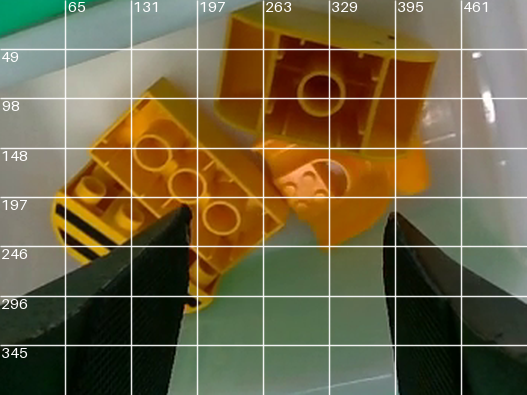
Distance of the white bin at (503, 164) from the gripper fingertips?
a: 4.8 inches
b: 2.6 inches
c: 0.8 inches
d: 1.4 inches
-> b
